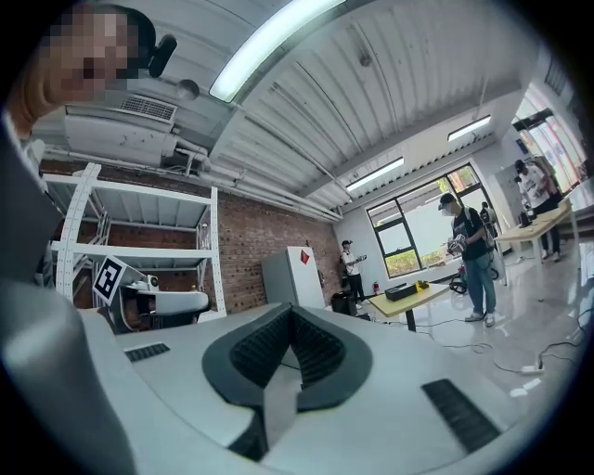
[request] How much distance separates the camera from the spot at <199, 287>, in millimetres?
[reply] 1170 millimetres.
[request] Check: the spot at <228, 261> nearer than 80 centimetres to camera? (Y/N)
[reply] N.
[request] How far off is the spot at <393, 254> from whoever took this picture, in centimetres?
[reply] 335.0 centimetres.
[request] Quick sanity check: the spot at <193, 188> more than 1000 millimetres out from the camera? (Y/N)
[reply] Y.
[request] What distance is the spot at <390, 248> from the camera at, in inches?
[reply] 135.0 inches.
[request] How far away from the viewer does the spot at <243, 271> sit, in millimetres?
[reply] 1693 millimetres.
